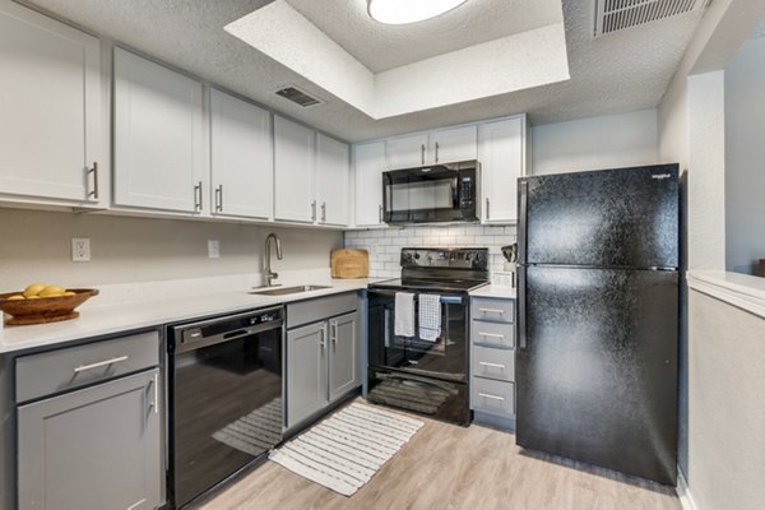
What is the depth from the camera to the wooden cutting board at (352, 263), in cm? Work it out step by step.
Edge pixels: (330, 263), (369, 263)
Physical span parallel to the image plane ≈ 38.3 cm
Apparent span = 369 − 330 = 39 px
Focal length ≈ 360 px
Depth = focal length × physical span / apparent span = 360 × 38.3 / 39 = 353.5 cm
